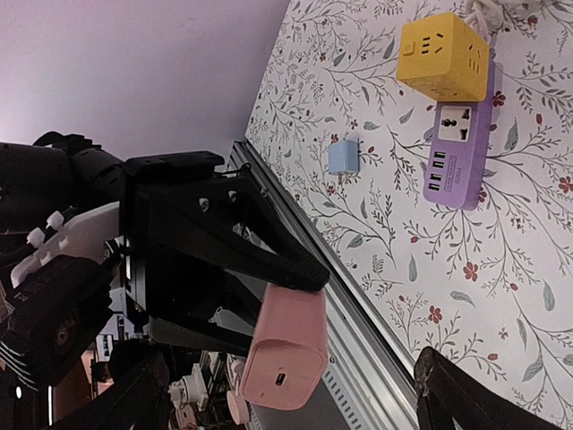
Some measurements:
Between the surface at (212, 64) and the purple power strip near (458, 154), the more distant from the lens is the surface at (212, 64).
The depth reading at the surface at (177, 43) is 60.8 centimetres.
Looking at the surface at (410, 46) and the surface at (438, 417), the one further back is the surface at (410, 46).
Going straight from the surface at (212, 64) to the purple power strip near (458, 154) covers 62.5 centimetres.
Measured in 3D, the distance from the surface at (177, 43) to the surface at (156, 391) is 72.7 centimetres.
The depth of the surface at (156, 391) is 8.2 centimetres.
